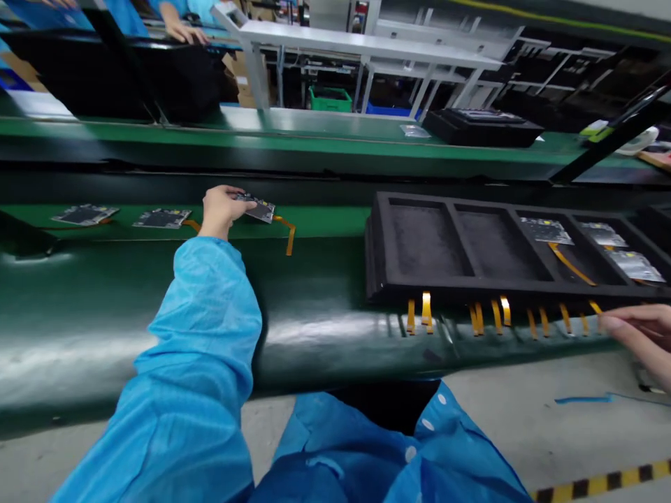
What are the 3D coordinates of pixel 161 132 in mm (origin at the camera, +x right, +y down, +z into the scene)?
(-600, -550, 778)

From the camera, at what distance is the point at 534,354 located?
0.372 meters

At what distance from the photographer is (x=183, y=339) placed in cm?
25.6

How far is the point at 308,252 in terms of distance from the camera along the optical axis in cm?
45.0

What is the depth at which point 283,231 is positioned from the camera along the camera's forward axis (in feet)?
1.619

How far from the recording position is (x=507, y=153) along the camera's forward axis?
2.793 feet

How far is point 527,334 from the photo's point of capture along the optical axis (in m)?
0.394

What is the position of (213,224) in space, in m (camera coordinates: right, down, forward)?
(-0.196, -0.057, 0.361)

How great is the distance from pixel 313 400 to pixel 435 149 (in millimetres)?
1064

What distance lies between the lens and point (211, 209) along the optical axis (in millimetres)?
376

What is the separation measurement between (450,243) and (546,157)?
1.103 metres

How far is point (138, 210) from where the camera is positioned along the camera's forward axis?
1.671ft

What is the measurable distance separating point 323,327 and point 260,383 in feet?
0.460

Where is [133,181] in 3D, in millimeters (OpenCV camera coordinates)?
(-504, -235, 567)

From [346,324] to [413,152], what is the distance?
31.06 inches

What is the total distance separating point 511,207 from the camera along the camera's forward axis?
36.7 centimetres

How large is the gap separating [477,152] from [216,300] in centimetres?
104.9
